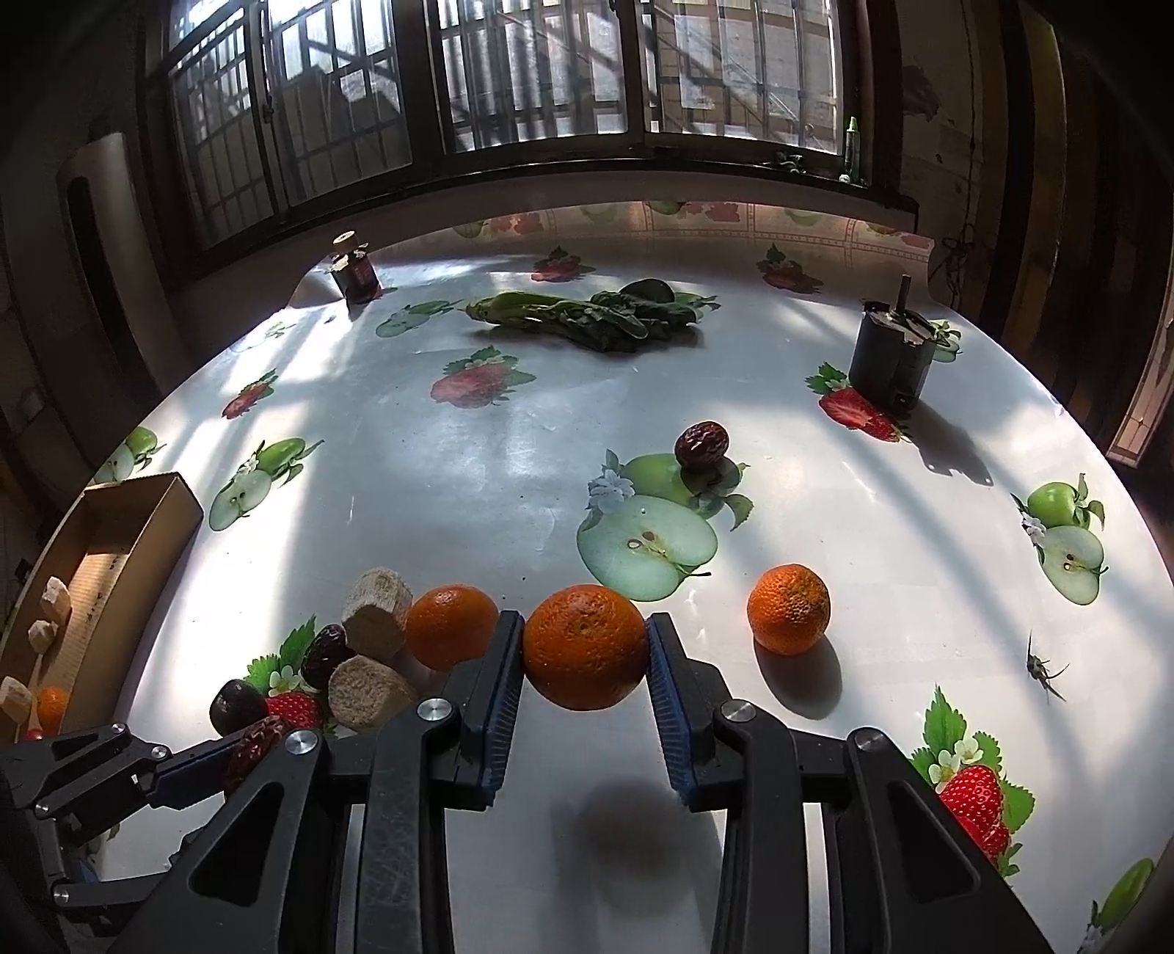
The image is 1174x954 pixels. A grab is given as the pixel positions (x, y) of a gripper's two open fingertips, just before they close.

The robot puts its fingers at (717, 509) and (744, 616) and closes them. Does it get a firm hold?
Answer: No

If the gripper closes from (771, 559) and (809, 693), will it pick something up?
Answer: Yes

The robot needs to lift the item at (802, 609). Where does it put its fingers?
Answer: [[723, 589], [840, 655]]

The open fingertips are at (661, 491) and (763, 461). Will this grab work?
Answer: No

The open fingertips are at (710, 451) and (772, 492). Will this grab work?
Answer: No

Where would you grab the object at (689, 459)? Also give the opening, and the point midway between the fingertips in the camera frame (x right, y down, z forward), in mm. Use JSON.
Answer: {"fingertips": [[674, 435], [730, 475]], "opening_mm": 40, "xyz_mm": [61, -27, 222]}

